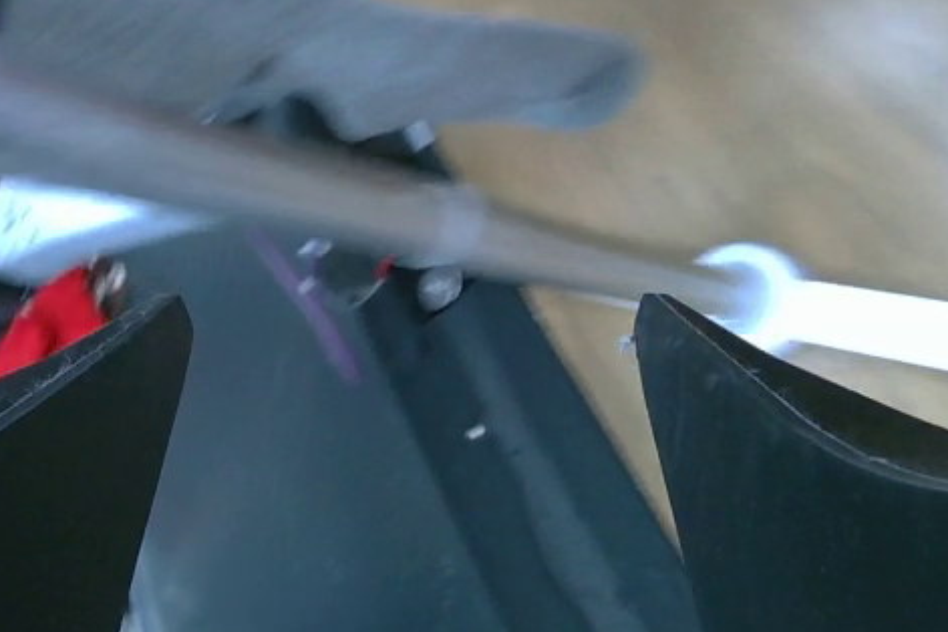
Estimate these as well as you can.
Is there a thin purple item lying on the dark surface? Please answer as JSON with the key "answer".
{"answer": "yes"}
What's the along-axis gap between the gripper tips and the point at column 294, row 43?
approx. 13.8 cm
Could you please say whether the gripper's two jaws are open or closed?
The gripper's jaws are open, with a wide gap between them.
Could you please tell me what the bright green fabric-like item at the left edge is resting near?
It's actually red, not green; it's near the left gripper finger.
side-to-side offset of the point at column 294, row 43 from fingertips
left: 4.3 cm
